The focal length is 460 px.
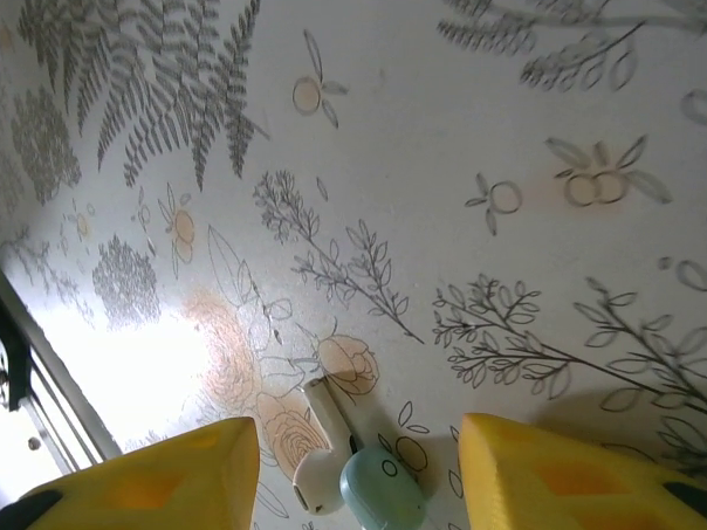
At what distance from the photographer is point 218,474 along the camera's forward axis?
0.224ft

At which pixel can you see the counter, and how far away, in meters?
(502, 123), 0.079 meters

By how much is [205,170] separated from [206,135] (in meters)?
0.01

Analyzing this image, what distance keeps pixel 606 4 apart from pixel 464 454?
81 millimetres

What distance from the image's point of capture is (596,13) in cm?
6.7

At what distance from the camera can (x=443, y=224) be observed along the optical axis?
0.09 meters

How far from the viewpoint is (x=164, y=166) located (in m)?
0.15

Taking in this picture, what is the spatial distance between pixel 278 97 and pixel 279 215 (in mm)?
29

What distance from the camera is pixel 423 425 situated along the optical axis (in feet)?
0.34

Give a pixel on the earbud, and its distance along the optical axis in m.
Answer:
(317, 482), 0.112 m

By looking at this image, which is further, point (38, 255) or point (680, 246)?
point (38, 255)

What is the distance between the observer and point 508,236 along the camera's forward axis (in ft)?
0.27

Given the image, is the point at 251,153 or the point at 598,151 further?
the point at 251,153

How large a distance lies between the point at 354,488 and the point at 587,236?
0.240 feet

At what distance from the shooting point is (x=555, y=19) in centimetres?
7.1

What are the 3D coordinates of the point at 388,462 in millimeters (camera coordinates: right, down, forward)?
(8, 46, 107)

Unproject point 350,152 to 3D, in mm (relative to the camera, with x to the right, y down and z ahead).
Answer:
(-1, -25, 101)

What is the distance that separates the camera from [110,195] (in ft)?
0.58

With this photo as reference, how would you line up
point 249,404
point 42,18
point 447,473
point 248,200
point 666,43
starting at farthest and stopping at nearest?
point 42,18 → point 249,404 → point 248,200 → point 447,473 → point 666,43
